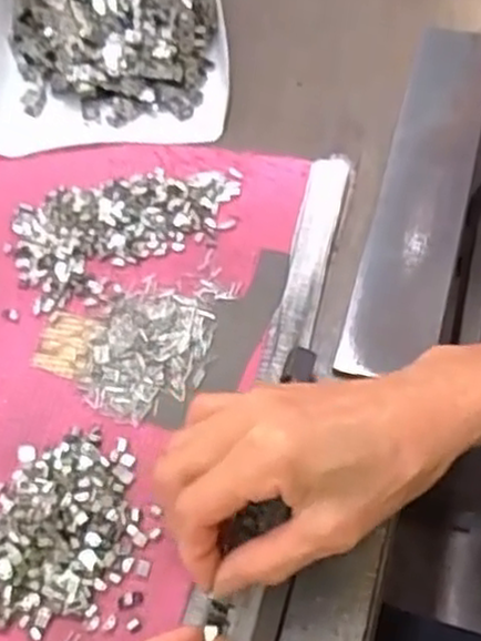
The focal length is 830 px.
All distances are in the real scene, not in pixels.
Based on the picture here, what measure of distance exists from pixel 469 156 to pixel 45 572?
1.045 ft

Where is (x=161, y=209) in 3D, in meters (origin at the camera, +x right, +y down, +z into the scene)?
(-0.043, -0.061, 0.470)

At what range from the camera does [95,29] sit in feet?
1.696

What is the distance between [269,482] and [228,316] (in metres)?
0.144

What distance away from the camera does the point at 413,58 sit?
51.2 cm

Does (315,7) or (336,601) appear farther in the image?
(315,7)

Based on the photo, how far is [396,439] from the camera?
311 millimetres

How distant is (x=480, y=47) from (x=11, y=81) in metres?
0.293

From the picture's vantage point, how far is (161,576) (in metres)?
0.365

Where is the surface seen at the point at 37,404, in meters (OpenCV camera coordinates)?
(-0.102, 0.043, 0.423)

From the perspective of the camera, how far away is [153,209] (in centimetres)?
47.0

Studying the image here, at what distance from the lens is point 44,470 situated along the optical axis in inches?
15.47

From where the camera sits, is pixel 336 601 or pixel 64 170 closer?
pixel 336 601

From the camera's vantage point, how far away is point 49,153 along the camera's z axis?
51.3 centimetres

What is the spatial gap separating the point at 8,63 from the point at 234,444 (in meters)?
0.344

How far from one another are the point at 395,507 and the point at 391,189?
21.0 cm

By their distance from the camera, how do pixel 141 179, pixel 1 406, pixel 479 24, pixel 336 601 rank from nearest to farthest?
pixel 336 601 → pixel 1 406 → pixel 141 179 → pixel 479 24

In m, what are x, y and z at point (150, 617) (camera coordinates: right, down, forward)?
(-0.040, 0.130, 0.357)

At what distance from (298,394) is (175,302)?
5.16 inches

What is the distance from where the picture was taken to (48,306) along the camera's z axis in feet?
1.486

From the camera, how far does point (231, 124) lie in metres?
0.517

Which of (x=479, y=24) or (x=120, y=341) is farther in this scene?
(x=479, y=24)

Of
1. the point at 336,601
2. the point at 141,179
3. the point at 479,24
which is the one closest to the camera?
the point at 336,601
